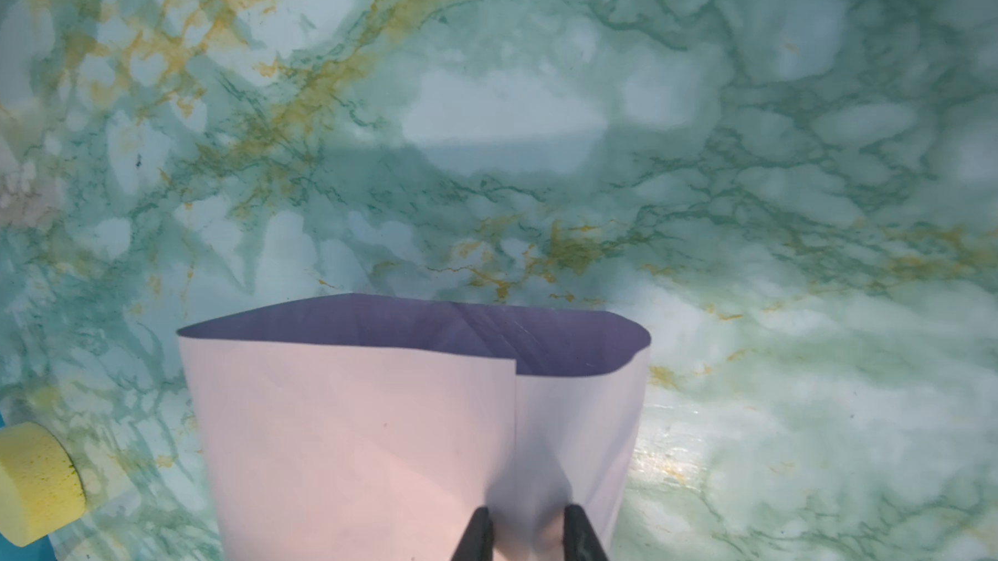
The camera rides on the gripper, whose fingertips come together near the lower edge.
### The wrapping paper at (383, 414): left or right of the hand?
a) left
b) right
a

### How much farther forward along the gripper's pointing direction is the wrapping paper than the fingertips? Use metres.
0.011 m

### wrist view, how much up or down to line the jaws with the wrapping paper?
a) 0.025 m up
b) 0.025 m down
a

